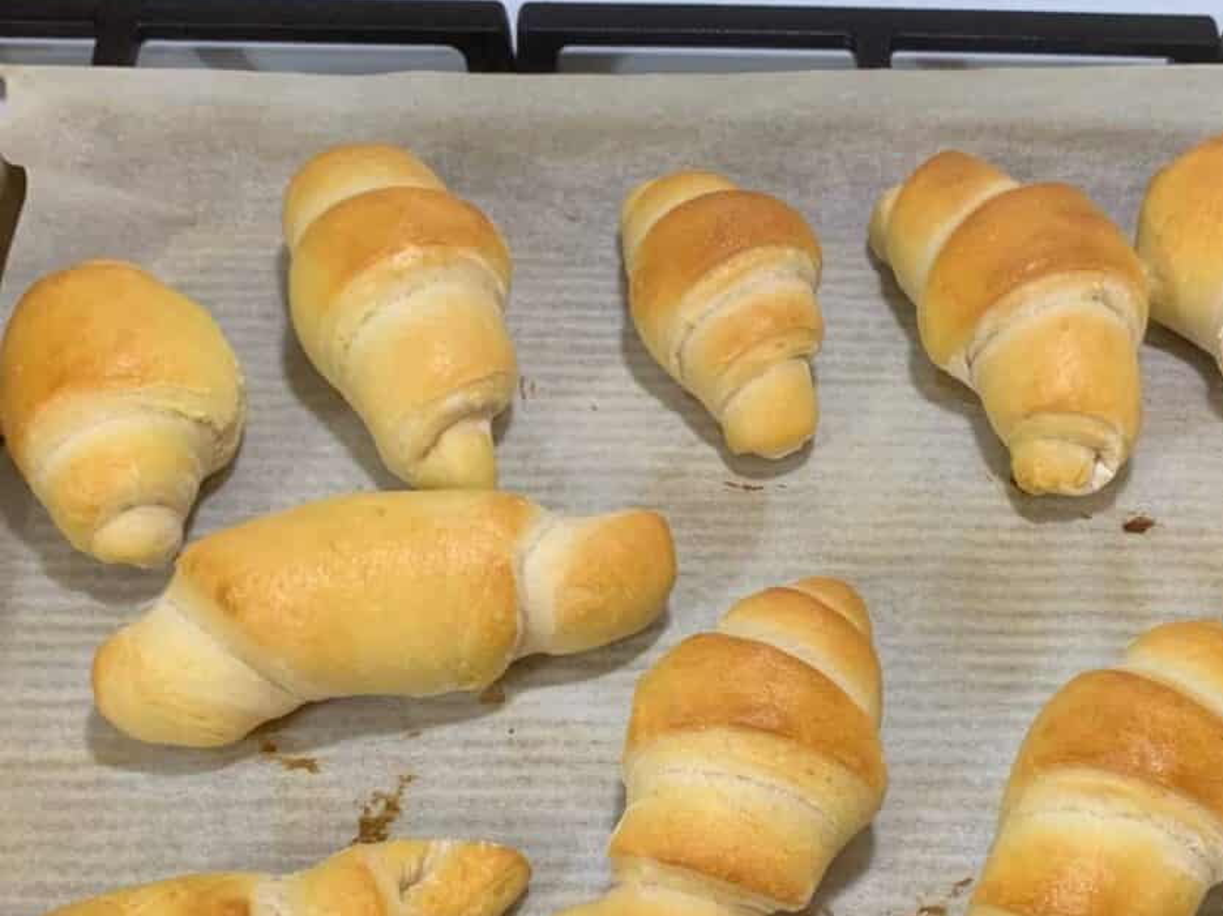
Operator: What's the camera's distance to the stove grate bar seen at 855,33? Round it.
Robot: 73 centimeters
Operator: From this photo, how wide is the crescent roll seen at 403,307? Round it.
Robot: 6 centimeters
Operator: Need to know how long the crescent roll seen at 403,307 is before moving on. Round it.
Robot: 10 centimeters
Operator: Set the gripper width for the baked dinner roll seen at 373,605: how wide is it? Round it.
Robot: 5 centimeters
